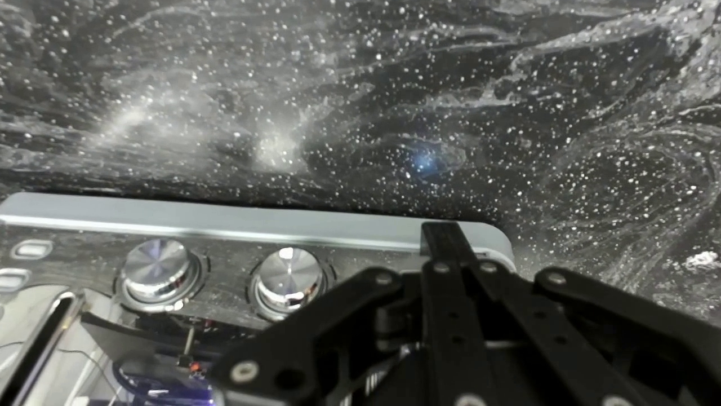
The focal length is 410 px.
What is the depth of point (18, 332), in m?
0.162
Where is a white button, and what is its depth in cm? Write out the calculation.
Pixel: (34, 248)
Opposite edges: (13, 250), (51, 250)
Apparent span = 51 - 13 = 38 px
Physical span ~ 1.7 cm
Distance = focal length * physical span / apparent span = 410 * 1.7 / 38 = 18.3 cm
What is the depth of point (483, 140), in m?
0.192
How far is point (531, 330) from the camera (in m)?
0.091
